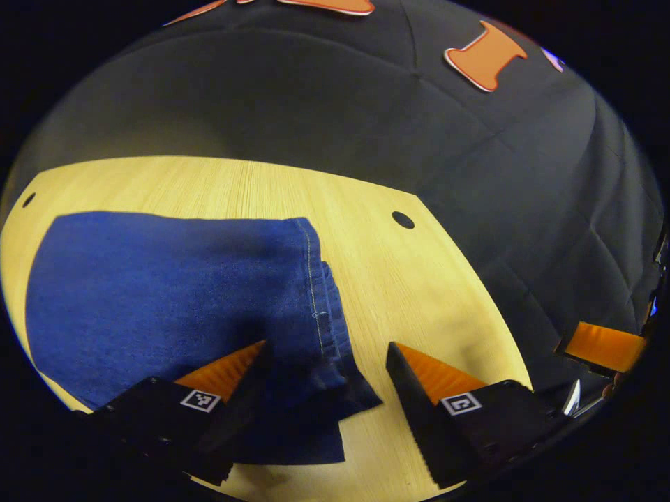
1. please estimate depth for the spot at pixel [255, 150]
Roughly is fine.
roughly 0.37 m
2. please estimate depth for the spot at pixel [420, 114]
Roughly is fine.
roughly 0.34 m
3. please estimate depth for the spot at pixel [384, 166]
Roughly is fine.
roughly 0.46 m
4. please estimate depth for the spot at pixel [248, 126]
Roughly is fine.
roughly 0.32 m
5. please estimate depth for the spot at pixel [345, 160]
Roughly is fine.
roughly 0.43 m
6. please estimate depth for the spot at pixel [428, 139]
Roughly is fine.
roughly 0.39 m
